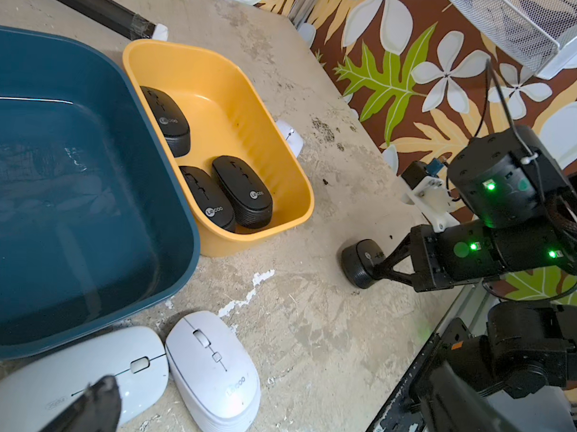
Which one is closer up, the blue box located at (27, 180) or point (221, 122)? blue box located at (27, 180)
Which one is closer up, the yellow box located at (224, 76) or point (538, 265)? point (538, 265)
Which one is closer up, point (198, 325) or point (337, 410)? point (198, 325)
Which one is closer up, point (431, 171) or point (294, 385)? point (294, 385)
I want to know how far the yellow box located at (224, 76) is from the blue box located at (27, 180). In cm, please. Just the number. 25.9
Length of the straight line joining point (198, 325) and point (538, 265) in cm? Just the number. 30.7
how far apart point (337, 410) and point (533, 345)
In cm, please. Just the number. 21.7
